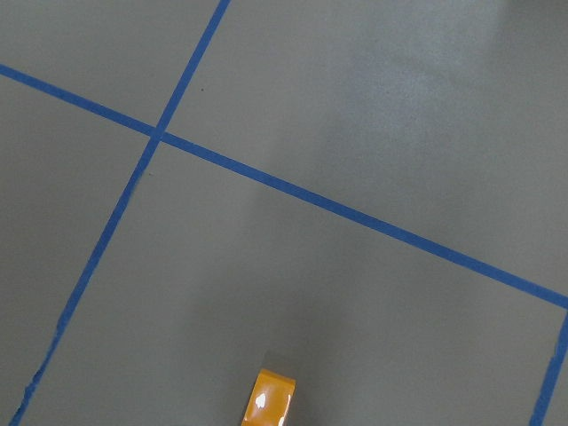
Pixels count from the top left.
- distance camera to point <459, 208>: 14.4 inches
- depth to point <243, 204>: 14.9 inches
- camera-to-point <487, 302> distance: 13.8 inches
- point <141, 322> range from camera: 14.4 inches
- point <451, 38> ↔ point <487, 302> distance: 9.7 inches
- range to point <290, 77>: 15.6 inches
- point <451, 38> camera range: 15.4 inches
